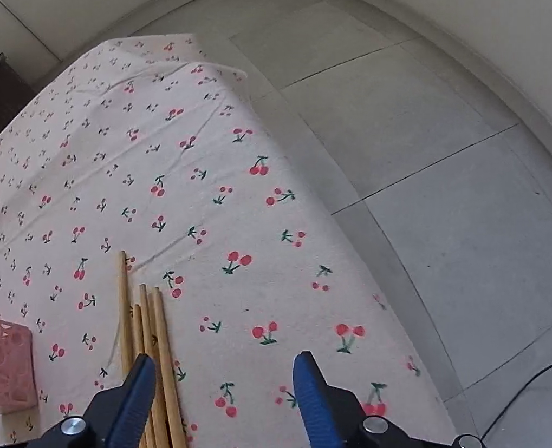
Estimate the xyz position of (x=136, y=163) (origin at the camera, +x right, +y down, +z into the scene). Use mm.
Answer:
(-110, -52, 250)

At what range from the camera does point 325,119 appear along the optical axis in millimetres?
565

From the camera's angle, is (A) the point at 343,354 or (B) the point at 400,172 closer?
(A) the point at 343,354

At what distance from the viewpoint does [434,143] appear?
19.58 inches

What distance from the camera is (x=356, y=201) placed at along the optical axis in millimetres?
482

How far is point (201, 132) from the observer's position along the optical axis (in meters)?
0.245

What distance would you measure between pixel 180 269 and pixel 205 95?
0.515ft

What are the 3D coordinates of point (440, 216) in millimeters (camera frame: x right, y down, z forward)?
(238, -19, 442)

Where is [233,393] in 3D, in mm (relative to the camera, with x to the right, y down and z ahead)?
(-20, 86, 154)

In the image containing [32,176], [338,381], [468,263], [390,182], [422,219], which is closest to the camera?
[338,381]

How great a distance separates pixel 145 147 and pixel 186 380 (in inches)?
7.29

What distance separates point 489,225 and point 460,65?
37.3 centimetres

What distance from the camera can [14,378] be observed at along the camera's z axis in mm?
167

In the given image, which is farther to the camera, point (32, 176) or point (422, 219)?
point (422, 219)

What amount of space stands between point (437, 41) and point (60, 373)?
0.812 m

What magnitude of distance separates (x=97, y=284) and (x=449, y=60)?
28.90 inches

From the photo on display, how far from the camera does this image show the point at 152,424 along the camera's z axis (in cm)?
15.5

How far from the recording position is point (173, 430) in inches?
5.76

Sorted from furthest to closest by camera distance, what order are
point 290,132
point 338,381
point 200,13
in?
point 200,13 → point 290,132 → point 338,381

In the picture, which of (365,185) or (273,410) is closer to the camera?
(273,410)

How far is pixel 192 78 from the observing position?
0.944 feet

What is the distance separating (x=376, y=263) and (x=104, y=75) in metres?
0.418

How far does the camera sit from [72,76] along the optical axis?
1.218 ft
